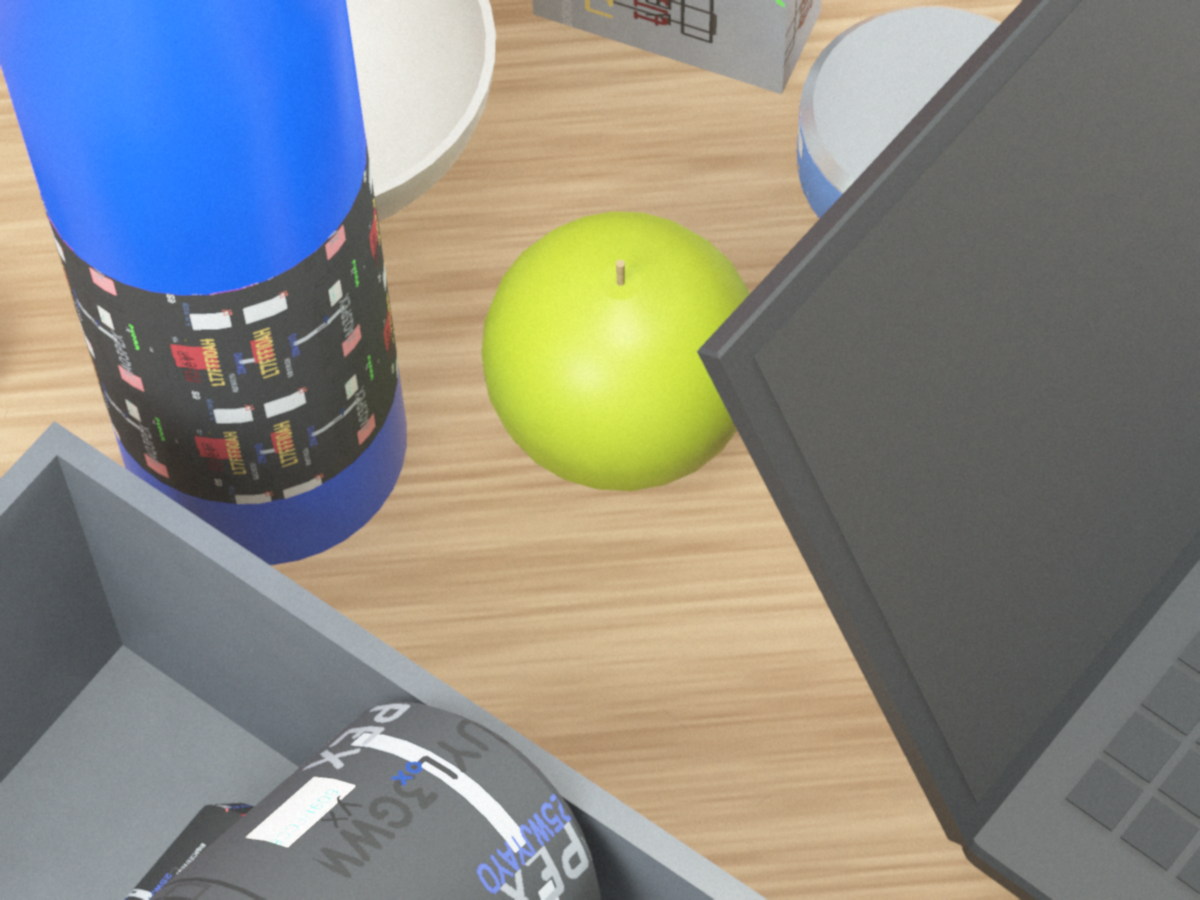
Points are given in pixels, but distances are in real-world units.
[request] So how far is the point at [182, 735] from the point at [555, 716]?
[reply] Around 110 mm.
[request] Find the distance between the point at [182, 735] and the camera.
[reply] Around 916 mm.
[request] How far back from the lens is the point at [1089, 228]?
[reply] Around 851 mm.
